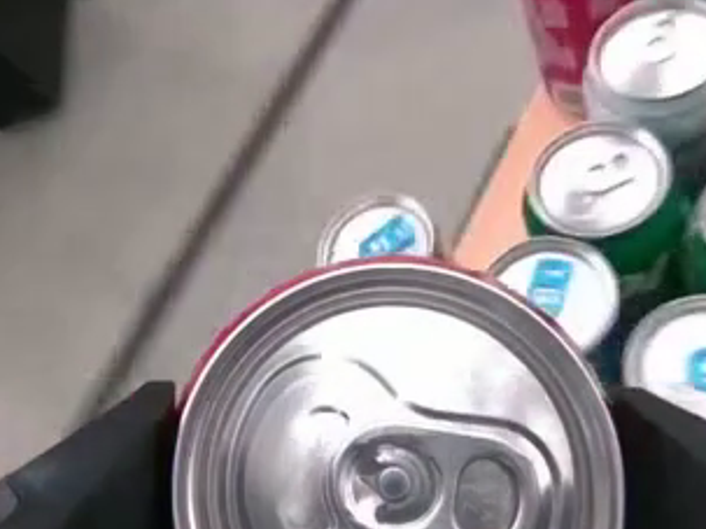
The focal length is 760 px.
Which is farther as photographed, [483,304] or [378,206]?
[378,206]

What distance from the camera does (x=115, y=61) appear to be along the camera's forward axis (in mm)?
2331

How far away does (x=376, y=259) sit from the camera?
0.322 ft

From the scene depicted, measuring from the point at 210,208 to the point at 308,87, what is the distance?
403 mm

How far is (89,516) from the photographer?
0.067 metres

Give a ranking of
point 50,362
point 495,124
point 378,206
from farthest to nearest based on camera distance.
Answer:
point 50,362, point 495,124, point 378,206

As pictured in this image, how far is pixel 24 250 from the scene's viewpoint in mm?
2112

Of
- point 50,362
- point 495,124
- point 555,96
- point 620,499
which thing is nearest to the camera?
point 620,499

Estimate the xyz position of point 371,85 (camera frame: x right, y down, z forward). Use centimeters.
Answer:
(4.3, -44.1, 187.6)

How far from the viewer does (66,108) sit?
2.316 metres

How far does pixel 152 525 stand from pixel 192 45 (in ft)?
7.498

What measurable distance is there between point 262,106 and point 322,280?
195.6 cm

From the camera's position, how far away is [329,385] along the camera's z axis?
94mm

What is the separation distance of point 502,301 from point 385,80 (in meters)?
1.829

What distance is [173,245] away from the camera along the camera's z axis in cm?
189.5

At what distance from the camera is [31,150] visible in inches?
90.34

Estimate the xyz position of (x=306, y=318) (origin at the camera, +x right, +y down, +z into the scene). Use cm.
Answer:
(-0.6, 0.7, 9.6)

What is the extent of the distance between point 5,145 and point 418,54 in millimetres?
1361

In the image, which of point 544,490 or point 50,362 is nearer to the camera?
point 544,490

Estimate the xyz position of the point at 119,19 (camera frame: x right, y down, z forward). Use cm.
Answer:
(-75.4, -78.7, 242.2)

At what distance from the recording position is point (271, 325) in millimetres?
96

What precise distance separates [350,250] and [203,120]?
5.960 feet

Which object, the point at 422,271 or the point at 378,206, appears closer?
the point at 422,271
